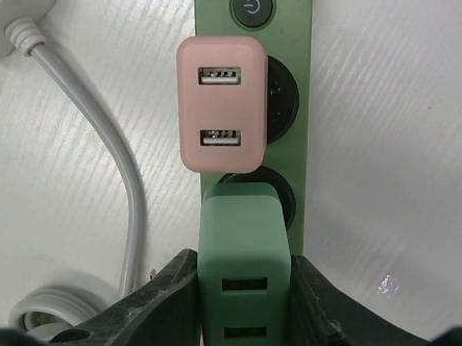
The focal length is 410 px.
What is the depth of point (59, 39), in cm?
18.8
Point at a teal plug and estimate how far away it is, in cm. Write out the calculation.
Location: (243, 250)
Endpoints: (198, 269), (290, 269)
Apparent size = 290 − 198 = 92 px
Real size ≈ 2.5 cm
Depth = focal length × real size ÷ apparent size = 410 × 2.5 ÷ 92 = 11.1 cm
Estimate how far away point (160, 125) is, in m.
0.198
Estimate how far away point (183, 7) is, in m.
0.182
